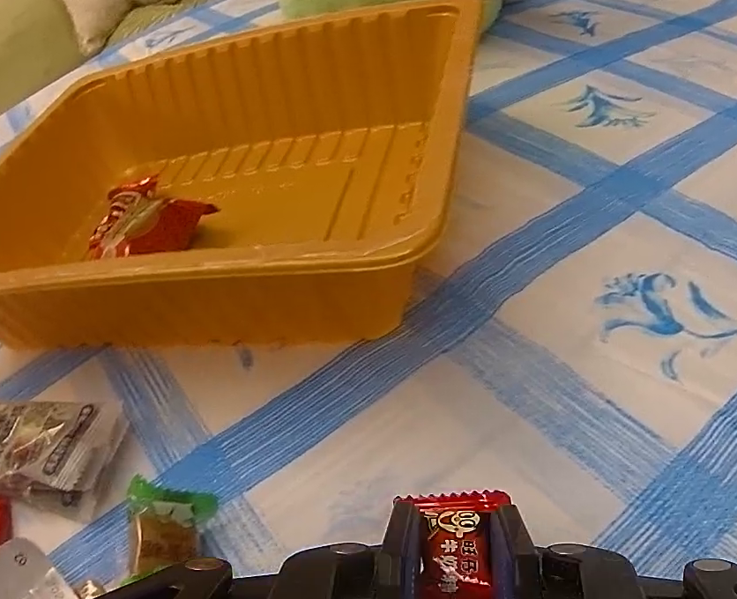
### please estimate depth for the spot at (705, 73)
365 mm

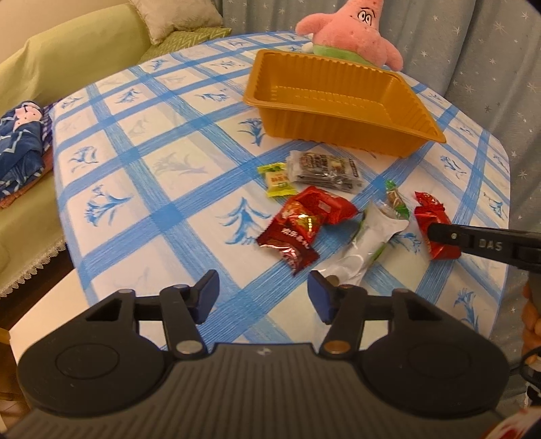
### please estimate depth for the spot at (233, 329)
183 mm

